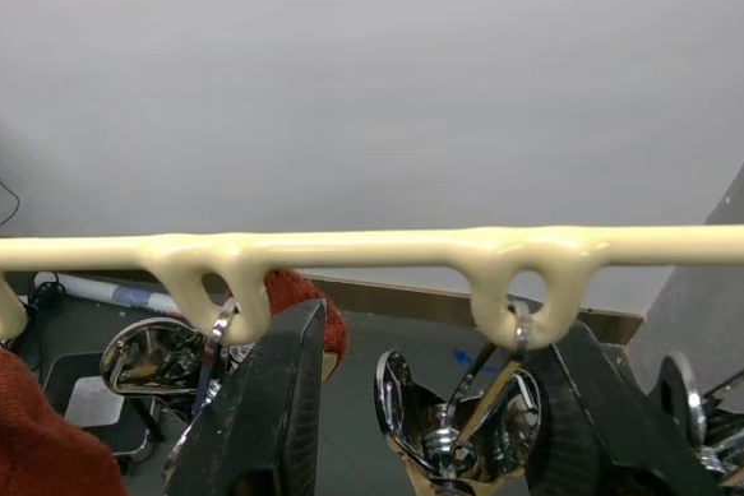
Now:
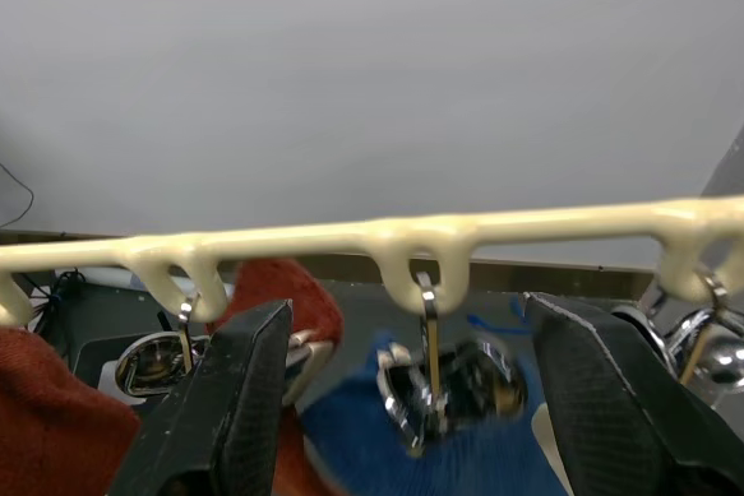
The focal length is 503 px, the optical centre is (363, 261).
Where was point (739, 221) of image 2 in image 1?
moved
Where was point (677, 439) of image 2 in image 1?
on the gripper
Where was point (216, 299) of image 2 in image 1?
moved
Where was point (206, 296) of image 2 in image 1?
moved
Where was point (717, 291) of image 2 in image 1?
moved
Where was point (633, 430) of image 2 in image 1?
on the gripper
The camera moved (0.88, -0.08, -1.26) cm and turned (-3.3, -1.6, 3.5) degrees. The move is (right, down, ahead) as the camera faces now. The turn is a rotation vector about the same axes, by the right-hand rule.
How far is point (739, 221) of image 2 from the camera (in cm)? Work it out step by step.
Match in image 1: it moved, so can't triangulate
Estimated depth ≈ 9.7 cm
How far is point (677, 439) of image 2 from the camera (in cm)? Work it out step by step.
Match in image 1: it moves with the camera, so can't triangulate
Estimated depth ≈ 6.1 cm
